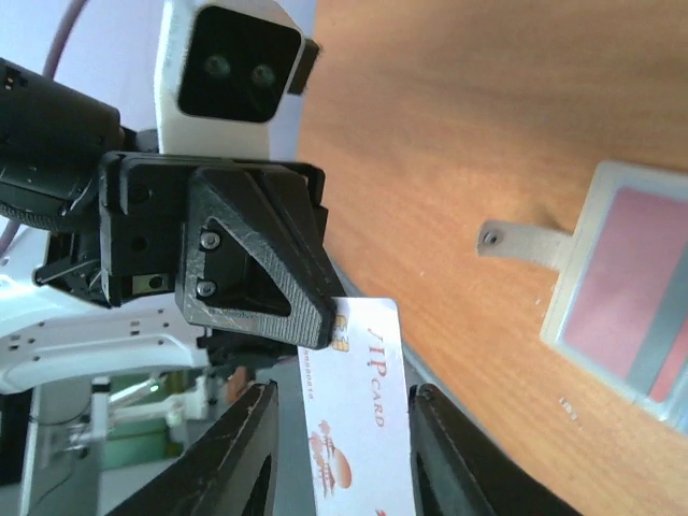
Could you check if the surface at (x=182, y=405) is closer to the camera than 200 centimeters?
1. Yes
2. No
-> 1
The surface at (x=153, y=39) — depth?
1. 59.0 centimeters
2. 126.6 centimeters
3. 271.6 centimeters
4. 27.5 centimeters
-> 1
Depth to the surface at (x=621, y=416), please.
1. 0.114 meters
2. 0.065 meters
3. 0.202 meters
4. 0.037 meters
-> 3
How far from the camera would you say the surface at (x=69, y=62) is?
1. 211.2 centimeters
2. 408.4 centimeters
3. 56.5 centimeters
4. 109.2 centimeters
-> 3
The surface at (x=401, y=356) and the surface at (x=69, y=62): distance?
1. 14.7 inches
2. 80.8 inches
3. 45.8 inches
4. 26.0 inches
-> 4
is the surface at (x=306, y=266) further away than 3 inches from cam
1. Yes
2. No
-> 1
